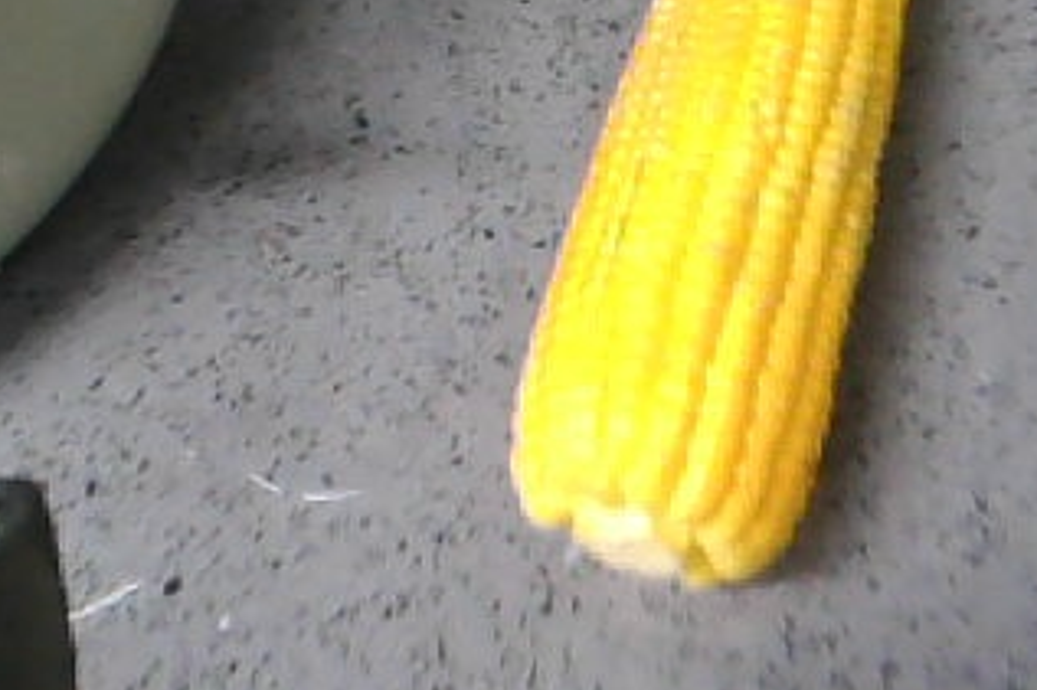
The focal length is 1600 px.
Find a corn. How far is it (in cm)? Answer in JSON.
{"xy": [682, 358], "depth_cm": 25.0}
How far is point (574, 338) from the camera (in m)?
0.258
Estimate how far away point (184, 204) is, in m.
0.335
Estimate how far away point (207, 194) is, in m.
0.335
